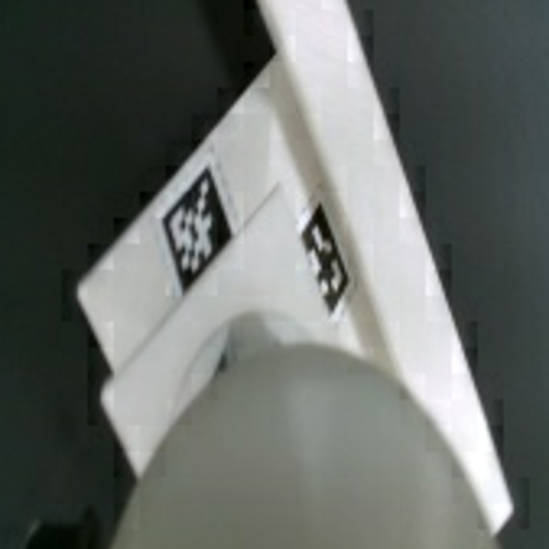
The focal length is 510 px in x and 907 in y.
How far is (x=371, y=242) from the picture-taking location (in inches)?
6.58

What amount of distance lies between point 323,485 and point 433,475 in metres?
0.016

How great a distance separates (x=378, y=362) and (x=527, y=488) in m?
0.083

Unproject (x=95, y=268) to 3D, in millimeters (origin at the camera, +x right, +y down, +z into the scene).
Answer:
(-62, -1, 181)

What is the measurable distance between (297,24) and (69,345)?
0.352 feet

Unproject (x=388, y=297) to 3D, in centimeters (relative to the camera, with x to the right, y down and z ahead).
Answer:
(3.8, 0.4, 17.0)

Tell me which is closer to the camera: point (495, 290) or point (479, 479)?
point (479, 479)

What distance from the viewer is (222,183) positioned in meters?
0.177

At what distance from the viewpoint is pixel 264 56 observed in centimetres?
18.8

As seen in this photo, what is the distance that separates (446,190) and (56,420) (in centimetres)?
15.7

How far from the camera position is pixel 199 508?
70mm

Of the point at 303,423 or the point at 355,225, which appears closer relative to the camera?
the point at 303,423

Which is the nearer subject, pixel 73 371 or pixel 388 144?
pixel 388 144

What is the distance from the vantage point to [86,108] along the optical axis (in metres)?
0.186

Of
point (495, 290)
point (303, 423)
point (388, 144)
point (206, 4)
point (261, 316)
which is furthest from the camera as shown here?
point (495, 290)

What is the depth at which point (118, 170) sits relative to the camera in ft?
0.620

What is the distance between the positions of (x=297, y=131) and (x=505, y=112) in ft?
0.278

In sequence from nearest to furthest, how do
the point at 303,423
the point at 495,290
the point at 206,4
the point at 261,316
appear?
1. the point at 303,423
2. the point at 261,316
3. the point at 206,4
4. the point at 495,290

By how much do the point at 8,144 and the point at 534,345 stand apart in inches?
8.14

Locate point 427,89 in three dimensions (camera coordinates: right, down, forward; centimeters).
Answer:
(5.9, -4.0, 19.5)

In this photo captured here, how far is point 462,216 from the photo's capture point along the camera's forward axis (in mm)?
201

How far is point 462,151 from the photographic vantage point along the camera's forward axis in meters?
0.198

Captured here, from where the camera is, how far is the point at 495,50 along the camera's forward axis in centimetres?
19.5
